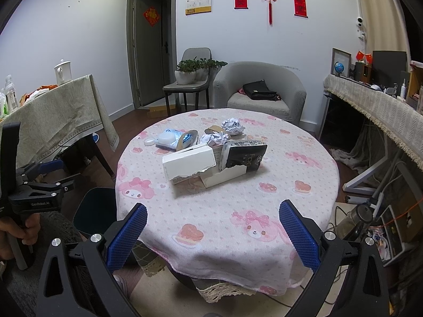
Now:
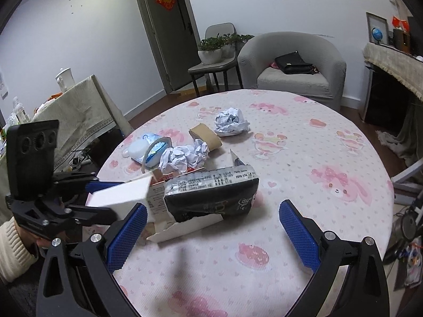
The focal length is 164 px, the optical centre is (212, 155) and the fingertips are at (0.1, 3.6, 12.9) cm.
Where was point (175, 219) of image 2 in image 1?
[226, 166]
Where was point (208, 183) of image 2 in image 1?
[247, 143]
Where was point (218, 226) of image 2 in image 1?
[241, 177]
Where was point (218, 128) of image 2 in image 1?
[226, 129]
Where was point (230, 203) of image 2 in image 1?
[254, 156]
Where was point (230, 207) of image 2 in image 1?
[253, 159]
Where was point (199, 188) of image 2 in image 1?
[244, 145]
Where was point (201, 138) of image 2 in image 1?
[221, 131]
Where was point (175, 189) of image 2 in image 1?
[233, 144]
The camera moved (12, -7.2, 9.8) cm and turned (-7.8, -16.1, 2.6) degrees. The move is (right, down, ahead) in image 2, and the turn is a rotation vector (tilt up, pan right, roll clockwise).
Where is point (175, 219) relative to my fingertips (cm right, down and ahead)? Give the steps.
In image 1: (226, 166)
Lens distortion: small
Without the rotation = (226, 166) rotated by (7.8, 16.1, -2.6) degrees = (275, 142)
Shift in x = 275 - 175 = 100 px
Pixels from centre = 275 - 212 = 63 px
Depth = (focal length * move right - pixels from centre * move ahead) / shift = (164 * 12 - 63 * 9.8) / 100 = (1968 - 617.4) / 100 = 1350.6 / 100 = 13.5 cm
Right of the camera: about -3.3 cm
Down from the camera: about 5.7 cm
Offset = (right, down, depth) - fingertips = (-3.3, 5.7, 13.5) - (0.1, 3.6, 12.9) = (-3.4, 2.1, 0.6) cm
Is that point where the fingertips would close? no
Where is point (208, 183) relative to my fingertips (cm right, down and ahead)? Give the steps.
In image 1: (247, 143)
Lens distortion: small
Without the rotation = (247, 143) rotated by (7.8, 16.1, -2.6) degrees = (300, 114)
Shift in x = 300 - 208 = 92 px
Pixels from centre = 300 - 212 = 88 px
Depth = (focal length * move right - pixels from centre * move ahead) / shift = (164 * 12 - 88 * 9.8) / 92 = (1968 - 862.4) / 92 = 1105.6 / 92 = 12.0 cm
Right of the camera = (x - centre x) * depth / focal length = (208 - 212) * 12.0 / 164 = -0.3 cm
Down from the camera = (y - centre y) * depth / focal length = (183 - 155) * 12.0 / 164 = 2.0 cm
Offset = (right, down, depth) - fingertips = (-0.3, 2.0, 12.0) - (0.1, 3.6, 12.9) = (-0.4, -1.6, -0.9) cm
Is that point where the fingertips would close? maybe
